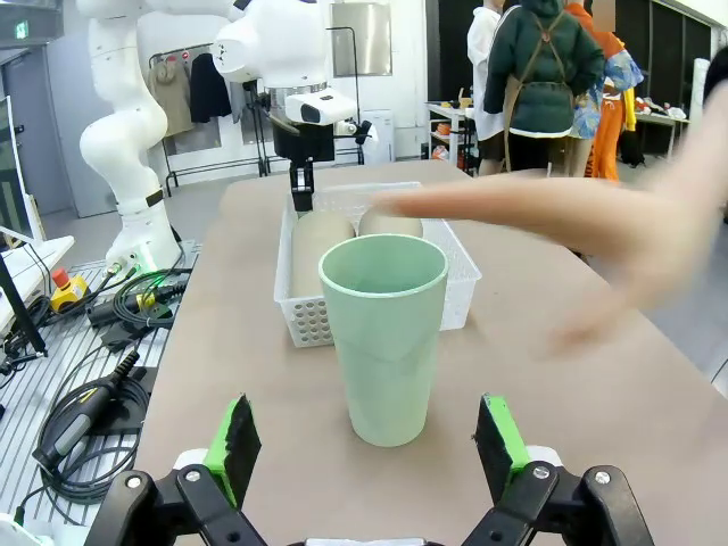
### How far does the camera sit from the spot at x=232, y=287? Give it in cm. Number only.
56.5

### How far does the camera sit from the spot at x=468, y=230? Give it in cm. Number only.
68.7

### How far does the camera sit from the spot at x=258, y=29? Give it in cm. Number only.
44.3

### How far does the camera sit from the spot at x=314, y=436? Give it in cm. Number only.
34.4

### How far does the camera sit from the spot at x=672, y=40? Give it in cm. Number only.
375.7

### How far does the camera sit from the spot at x=333, y=218? Give it in cm. Number only.
50.7

### Please tell me the depth of the spot at x=51, y=497 as seen from the camera. Give it in cm. Number only.
38.8

